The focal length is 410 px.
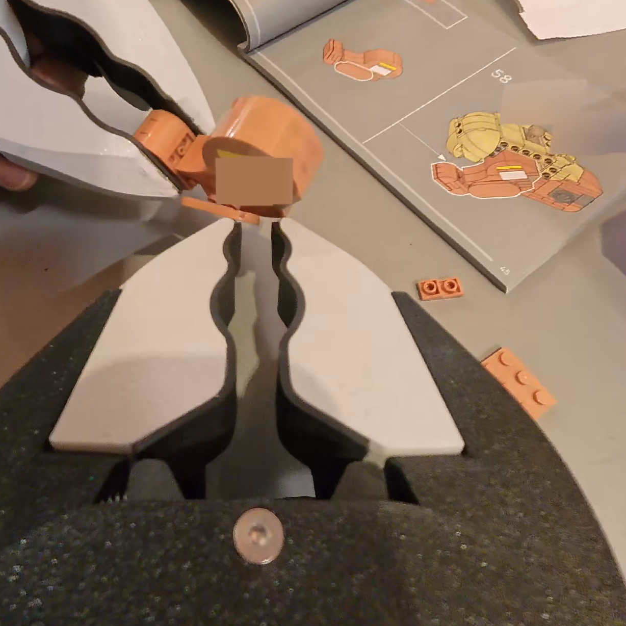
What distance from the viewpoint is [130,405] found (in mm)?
68

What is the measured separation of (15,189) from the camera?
0.128 m

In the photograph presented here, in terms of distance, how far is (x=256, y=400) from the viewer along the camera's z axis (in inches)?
6.43

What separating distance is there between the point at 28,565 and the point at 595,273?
0.212 meters

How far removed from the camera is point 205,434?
0.072m

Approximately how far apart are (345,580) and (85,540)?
0.031m

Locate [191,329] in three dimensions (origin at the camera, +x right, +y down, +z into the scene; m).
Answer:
(-0.026, 0.003, 0.083)

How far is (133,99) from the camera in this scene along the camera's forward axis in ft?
0.507

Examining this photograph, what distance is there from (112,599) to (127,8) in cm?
15.4

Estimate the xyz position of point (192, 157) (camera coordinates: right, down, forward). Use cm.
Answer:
(-4.2, -5.3, 12.8)

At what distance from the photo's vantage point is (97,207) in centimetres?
18.6

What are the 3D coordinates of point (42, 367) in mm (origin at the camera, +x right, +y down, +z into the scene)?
(-50, 10, 71)

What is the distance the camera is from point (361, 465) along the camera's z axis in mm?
66

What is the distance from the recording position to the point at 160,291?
0.295 ft

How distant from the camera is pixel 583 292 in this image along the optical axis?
0.616 ft
